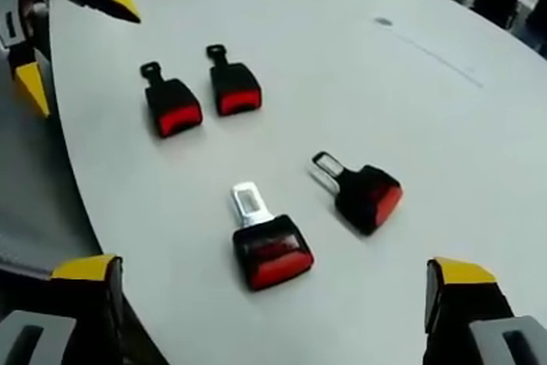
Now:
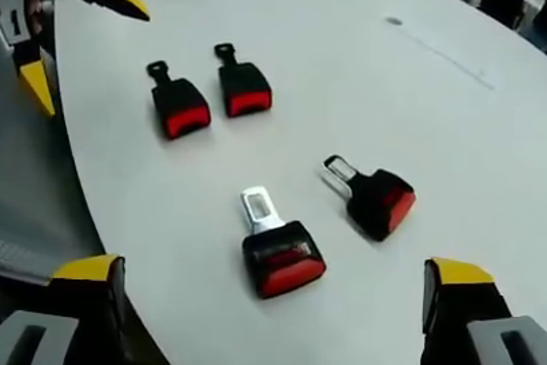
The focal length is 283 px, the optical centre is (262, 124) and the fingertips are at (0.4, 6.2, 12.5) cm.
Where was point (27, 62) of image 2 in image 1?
[22, 63]
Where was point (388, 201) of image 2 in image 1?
[375, 195]
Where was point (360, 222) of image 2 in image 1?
[349, 217]
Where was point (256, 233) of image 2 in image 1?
[246, 227]
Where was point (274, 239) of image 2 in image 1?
[263, 233]
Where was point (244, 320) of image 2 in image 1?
[236, 314]
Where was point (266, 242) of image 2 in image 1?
[255, 236]
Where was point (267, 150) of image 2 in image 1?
[257, 147]
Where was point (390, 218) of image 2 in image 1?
[377, 212]
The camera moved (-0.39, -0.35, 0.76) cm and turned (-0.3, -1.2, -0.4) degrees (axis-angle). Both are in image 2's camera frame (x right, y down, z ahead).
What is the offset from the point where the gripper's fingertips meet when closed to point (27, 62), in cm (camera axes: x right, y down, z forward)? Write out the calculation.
In image 1: (22, 63)
Lens distortion: too large to triangulate
Depth ≈ 17.0 cm
Right of the camera ≈ -19.5 cm
Down from the camera ≈ -5.1 cm
Offset = (right, down, depth) - fingertips = (-19.5, -5.1, 17.0) - (0.4, 6.2, 12.5) = (-19.9, -11.3, 4.5) cm
Between the fingers? no
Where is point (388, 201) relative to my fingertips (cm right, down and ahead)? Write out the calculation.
In image 1: (375, 195)
Lens distortion: too large to triangulate
Depth ≈ 20.8 cm
Right of the camera ≈ 10.2 cm
Down from the camera ≈ 6.2 cm
Offset = (right, down, depth) - fingertips = (10.2, 6.2, 20.8) - (0.4, 6.2, 12.5) = (9.8, 0.0, 8.3) cm
Between the fingers? no
